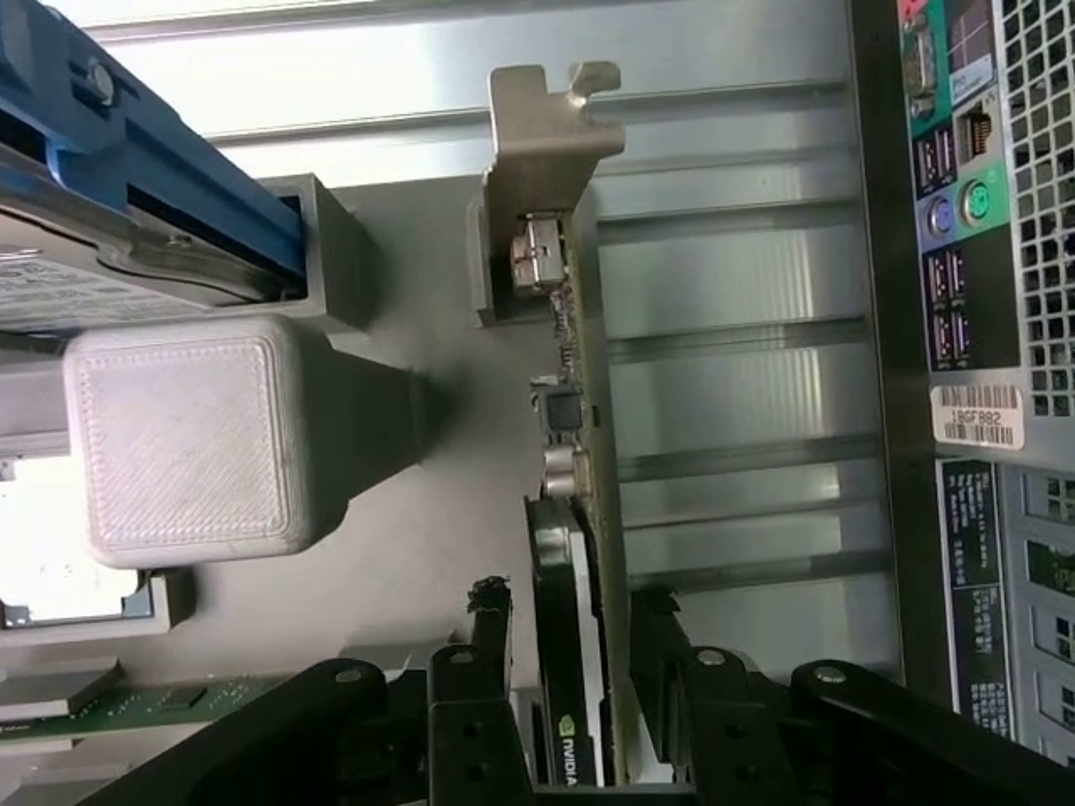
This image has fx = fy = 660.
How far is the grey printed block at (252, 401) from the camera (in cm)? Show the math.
Physical span: about 2.8 cm
Edge pixels: (244, 315), (268, 556)
Span in the image = sqrt((268 - 244)^2 + (556 - 315)^2) = 242 px
Depth = focal length * physical span / span in the image = 660 * 2.8 / 242 = 7.6 cm
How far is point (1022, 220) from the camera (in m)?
0.162
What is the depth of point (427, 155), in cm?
21.9
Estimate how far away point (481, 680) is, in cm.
10.1
